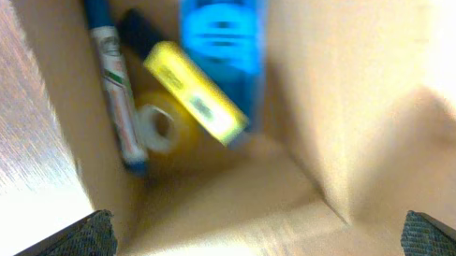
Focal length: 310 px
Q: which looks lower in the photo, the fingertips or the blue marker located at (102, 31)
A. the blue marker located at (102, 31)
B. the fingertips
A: B
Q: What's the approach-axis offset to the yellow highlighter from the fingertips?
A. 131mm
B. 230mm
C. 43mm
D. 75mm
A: A
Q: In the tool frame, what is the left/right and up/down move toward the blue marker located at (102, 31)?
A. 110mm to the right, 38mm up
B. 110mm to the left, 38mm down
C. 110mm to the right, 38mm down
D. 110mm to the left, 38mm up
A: D
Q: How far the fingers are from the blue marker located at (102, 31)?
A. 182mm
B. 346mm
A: A
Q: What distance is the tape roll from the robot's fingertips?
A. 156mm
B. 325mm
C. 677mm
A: A
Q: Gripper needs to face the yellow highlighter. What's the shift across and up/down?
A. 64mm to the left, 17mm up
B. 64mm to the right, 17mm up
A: A
